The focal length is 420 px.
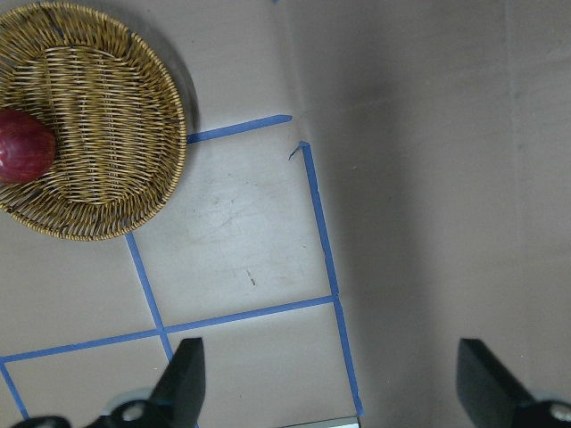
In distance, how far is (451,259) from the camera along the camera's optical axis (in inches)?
20.59

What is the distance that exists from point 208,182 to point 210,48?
0.15 meters

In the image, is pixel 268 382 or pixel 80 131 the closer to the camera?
pixel 80 131

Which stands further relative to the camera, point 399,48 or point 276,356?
point 276,356

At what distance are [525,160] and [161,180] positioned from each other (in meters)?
0.42

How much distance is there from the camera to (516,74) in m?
0.46

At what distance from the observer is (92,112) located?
467 mm

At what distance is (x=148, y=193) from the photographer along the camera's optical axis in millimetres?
482

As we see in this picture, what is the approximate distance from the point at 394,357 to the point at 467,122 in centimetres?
31.7

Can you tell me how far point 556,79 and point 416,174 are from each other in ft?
0.59

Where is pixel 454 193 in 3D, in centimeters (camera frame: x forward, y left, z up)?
(49.8, -19.3, 2.4)

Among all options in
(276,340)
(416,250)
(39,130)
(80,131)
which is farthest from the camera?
(276,340)

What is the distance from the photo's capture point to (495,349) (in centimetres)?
55.8

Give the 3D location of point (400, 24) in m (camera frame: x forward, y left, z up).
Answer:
(0.443, -0.114, 0.201)

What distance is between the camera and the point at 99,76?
0.46 meters

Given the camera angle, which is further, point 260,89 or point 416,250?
point 416,250

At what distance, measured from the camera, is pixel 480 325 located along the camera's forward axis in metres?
0.55

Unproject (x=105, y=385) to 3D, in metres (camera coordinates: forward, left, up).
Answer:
(0.581, 0.262, -0.241)

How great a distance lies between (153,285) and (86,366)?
162mm

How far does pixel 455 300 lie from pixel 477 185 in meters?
0.15

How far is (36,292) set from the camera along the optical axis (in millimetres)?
538

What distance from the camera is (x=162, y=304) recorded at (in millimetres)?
542

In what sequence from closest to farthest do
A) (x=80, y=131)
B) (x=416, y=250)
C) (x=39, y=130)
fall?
(x=39, y=130), (x=80, y=131), (x=416, y=250)
